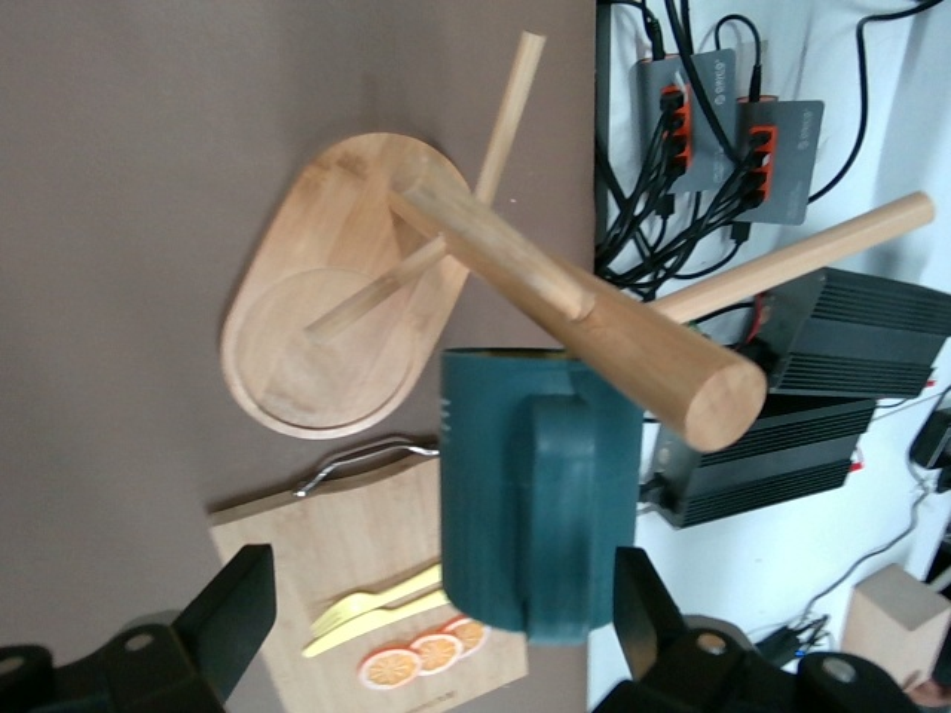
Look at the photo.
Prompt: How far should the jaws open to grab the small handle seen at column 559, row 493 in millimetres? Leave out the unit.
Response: 21

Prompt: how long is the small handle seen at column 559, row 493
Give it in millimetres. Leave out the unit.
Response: 81

